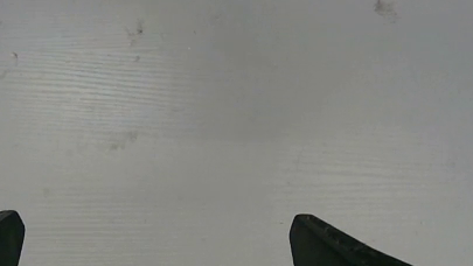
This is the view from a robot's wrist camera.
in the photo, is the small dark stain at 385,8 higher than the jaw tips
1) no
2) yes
2

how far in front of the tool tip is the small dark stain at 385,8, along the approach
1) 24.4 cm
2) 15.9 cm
1

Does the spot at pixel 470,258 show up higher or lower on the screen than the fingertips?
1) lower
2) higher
1

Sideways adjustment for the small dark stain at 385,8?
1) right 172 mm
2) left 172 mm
1

